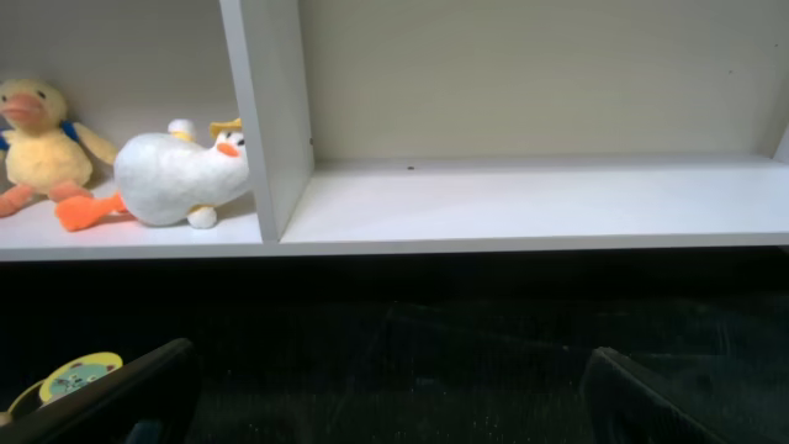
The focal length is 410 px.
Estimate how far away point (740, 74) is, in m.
0.44
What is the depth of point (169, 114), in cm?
43.5
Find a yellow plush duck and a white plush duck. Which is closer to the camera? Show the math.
Yellow plush duck: pixel (47, 162), depth ≈ 38.2 cm
White plush duck: pixel (179, 179), depth ≈ 32.0 cm
Compare the depths: 32.0 < 38.2
Answer: white plush duck
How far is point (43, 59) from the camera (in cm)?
40.6
